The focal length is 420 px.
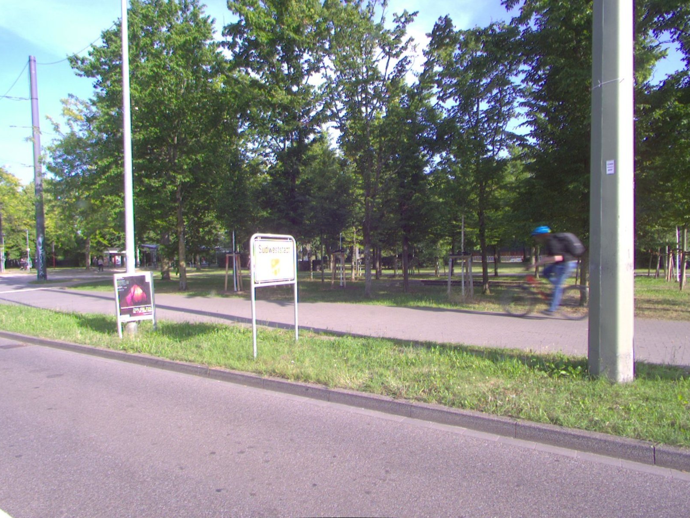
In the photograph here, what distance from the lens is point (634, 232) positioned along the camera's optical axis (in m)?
4.56

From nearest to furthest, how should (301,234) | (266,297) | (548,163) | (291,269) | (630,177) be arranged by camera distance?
(630,177), (291,269), (548,163), (266,297), (301,234)

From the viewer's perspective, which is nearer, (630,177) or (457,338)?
(630,177)

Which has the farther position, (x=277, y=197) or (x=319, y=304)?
(x=277, y=197)

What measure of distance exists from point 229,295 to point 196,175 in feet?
18.3

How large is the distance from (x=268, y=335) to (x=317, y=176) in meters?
6.10

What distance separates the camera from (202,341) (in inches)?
287

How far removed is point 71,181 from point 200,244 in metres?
10.7

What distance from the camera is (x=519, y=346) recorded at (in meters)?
6.37

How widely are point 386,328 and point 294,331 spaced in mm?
1745

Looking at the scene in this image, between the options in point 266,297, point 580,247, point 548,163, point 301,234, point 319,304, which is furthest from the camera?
point 301,234

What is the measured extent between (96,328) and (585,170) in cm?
1197

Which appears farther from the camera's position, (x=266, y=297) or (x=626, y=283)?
(x=266, y=297)

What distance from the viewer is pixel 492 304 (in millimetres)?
10951

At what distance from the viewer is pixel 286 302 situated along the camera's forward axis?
12188 millimetres

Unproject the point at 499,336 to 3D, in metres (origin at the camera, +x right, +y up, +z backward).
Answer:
(2.58, -1.24, -7.07)

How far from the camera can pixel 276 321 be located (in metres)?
9.13

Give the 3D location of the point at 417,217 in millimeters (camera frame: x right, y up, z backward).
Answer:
(2675, 1464, -15717)

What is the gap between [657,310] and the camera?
9701mm

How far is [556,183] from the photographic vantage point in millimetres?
10128

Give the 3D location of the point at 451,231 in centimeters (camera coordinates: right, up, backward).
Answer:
(668, 168, -2668)

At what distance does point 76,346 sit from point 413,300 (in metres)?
7.89

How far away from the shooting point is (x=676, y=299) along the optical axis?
12107 millimetres
